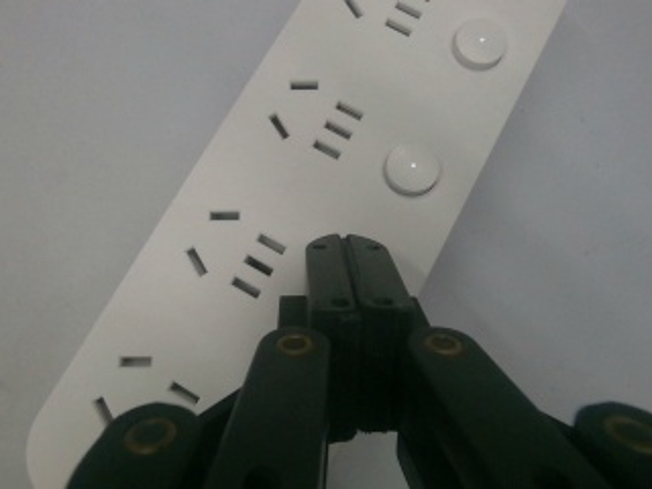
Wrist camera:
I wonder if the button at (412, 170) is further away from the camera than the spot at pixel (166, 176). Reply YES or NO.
NO

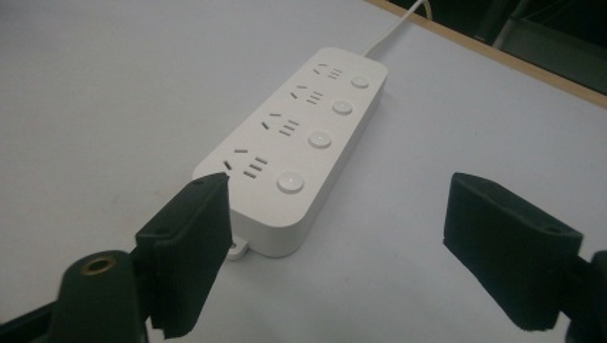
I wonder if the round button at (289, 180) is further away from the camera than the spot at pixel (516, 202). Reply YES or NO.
YES

